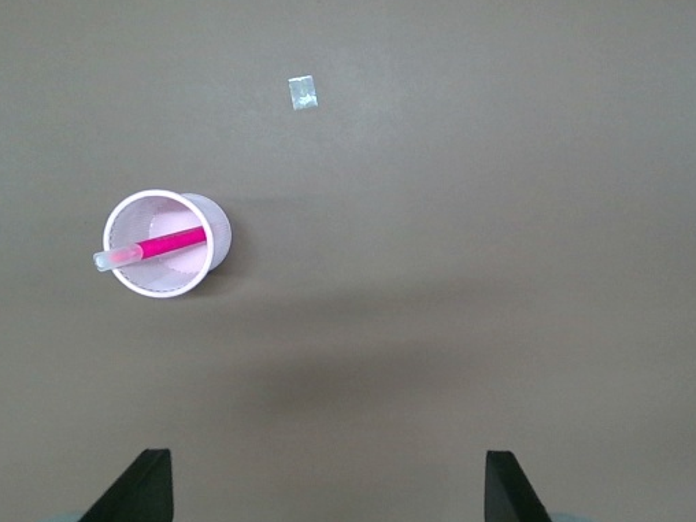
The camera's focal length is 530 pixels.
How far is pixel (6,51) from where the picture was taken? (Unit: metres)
It's 0.508 metres away.

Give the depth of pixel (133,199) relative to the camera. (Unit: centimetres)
Estimated at 44.0 centimetres.

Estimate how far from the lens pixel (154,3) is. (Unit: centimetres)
It's about 50.4 centimetres away.

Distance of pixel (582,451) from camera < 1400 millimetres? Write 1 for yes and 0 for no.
1

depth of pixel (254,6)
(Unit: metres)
Its depth is about 0.507 metres.

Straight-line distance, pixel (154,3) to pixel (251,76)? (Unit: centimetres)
My estimate is 11.1 centimetres.

